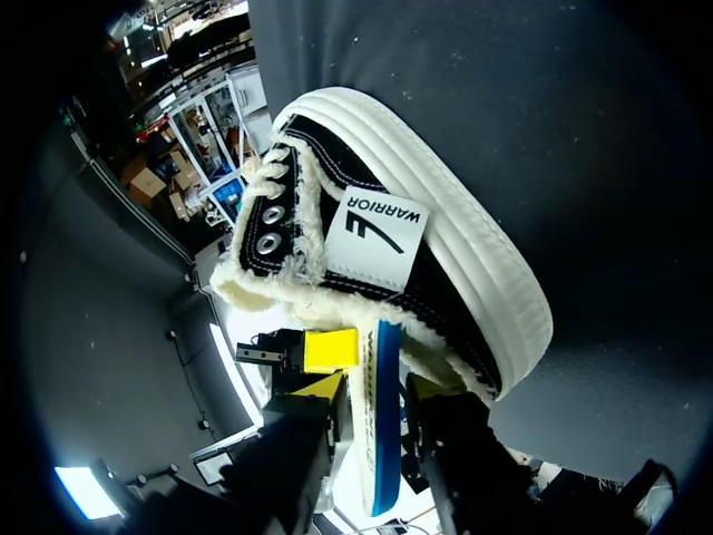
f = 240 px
Prompt: Figure out whether the insole at pixel 384,434 or point 242,407 is nearer the camera.
[A] point 242,407 [B] the insole at pixel 384,434
Response: B

Prompt: Would you say point 243,383 lies more than 1.8 metres from where the camera is?
[A] No [B] Yes
Response: B

Prompt: how far apart the insole at pixel 384,434 and point 217,249
[A] 4.1 metres [B] 7.1 metres [C] 21.5 metres [D] 12.3 metres
Response: A

Prompt: Depth reading at point 206,278?
[A] 3.1 metres [B] 1.7 metres
Response: A

Prompt: Please report the distance between the lens and point 189,311.
[A] 2.9 metres [B] 0.7 metres [C] 5.9 metres [D] 1.4 metres
Response: A

